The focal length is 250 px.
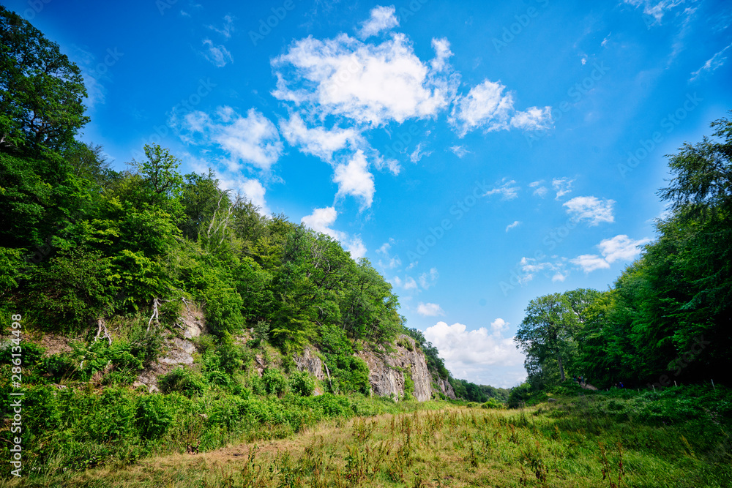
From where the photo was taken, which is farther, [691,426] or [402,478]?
[691,426]

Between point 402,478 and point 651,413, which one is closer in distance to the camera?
point 402,478

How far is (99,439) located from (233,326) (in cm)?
912

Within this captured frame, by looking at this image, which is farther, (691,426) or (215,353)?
(215,353)

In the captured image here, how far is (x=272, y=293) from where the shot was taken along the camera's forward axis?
67.8 feet

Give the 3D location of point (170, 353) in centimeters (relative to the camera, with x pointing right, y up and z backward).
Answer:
(-931, -520, -1170)

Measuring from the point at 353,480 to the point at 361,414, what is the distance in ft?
40.0

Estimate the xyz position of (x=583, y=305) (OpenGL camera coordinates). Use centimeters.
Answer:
(3387, -956, -3812)

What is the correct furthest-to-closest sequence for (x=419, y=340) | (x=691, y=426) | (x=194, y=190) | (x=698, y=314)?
(x=419, y=340) > (x=194, y=190) > (x=698, y=314) > (x=691, y=426)

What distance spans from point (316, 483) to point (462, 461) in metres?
4.93

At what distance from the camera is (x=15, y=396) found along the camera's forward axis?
20.7ft

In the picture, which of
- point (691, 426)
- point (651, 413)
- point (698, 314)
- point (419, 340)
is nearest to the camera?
point (691, 426)

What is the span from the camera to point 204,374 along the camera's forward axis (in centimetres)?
1188

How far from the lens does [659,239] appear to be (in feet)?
67.4

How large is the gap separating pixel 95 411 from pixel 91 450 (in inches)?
54.1

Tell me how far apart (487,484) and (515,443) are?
4.42 m

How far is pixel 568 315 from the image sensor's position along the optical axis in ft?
115

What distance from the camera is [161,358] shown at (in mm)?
11109

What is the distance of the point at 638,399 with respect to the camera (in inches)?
549

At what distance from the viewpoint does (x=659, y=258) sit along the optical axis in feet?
59.1

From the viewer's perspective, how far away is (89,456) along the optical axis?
6.37 meters

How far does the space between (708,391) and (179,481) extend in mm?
22329

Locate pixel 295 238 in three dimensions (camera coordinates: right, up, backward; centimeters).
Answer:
(-806, 58, -2797)
